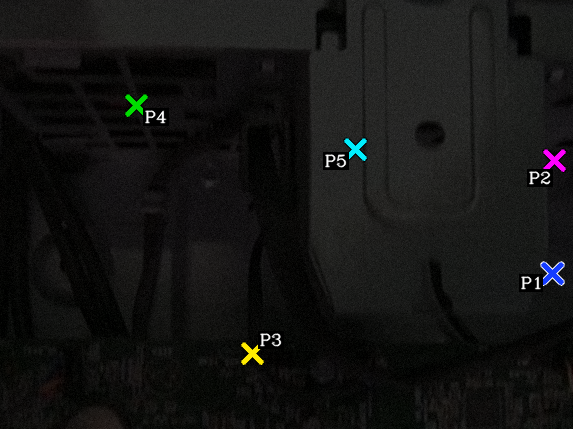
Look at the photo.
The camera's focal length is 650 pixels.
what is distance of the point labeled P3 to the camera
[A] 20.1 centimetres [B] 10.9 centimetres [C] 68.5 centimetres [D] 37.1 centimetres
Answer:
[A] 20.1 centimetres
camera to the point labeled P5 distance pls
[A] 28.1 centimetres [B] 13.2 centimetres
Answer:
[B] 13.2 centimetres
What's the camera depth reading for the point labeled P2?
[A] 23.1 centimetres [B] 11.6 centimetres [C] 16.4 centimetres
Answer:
[A] 23.1 centimetres
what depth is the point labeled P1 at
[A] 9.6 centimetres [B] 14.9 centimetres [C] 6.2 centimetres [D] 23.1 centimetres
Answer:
[D] 23.1 centimetres
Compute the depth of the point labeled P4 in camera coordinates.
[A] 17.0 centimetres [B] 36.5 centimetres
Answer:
[A] 17.0 centimetres
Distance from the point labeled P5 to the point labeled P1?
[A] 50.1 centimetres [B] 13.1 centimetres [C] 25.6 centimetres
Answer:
[B] 13.1 centimetres
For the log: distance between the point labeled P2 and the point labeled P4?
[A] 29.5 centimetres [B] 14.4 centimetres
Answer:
[B] 14.4 centimetres
